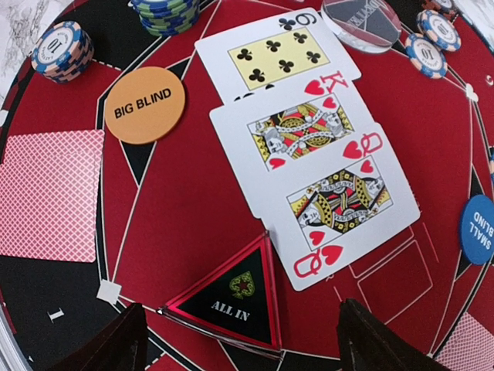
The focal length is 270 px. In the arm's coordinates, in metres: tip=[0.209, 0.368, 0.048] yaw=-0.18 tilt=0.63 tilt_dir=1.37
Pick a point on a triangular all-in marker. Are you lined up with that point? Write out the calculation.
Triangular all-in marker: at (232, 304)
Going straight down, the gripper lands at: (242, 300)
Offset right in the picture ≈ -0.005 m
Offset up in the picture ≈ -0.003 m
Picture right, in the arm's axes = (cos(yaw), sin(yaw)) = (cos(-0.18), sin(-0.18)) = (0.984, -0.179)
Picture up, in the arm's axes = (-sin(yaw), cos(yaw)) = (0.179, 0.984)
Move = offset right × picture right + offset up × picture up = -0.005 × (0.984, -0.179) + (-0.003) × (0.179, 0.984) = (-0.005, -0.002) m
Target = tip + move = (0.209, 0.368) + (-0.005, -0.002) = (0.204, 0.366) m
Distance to move = √((-0.005)² + (-0.002)²) = 0.005 m
Lined up (within 0.02 m)? 0.005 < 0.02, so yes
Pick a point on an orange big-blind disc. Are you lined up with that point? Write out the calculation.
Orange big-blind disc: at (144, 107)
Going straight down, the gripper lands at: (242, 300)
Offset right in the picture ≈ -0.054 m
Offset up in the picture ≈ 0.100 m
Picture right, in the arm's axes = (cos(yaw), sin(yaw)) = (cos(-0.18), sin(-0.18)) = (0.984, -0.179)
Picture up, in the arm's axes = (-sin(yaw), cos(yaw)) = (0.179, 0.984)
Move = offset right × picture right + offset up × picture up = -0.054 × (0.984, -0.179) + 0.100 × (0.179, 0.984) = (-0.035, 0.108) m
Target = tip + move = (0.209, 0.368) + (-0.035, 0.108) = (0.174, 0.476) m
Distance to move = √((-0.035)² + 0.108²) = 0.114 m
Lined up (within 0.02 m)? 0.114 ≥ 0.02, so no
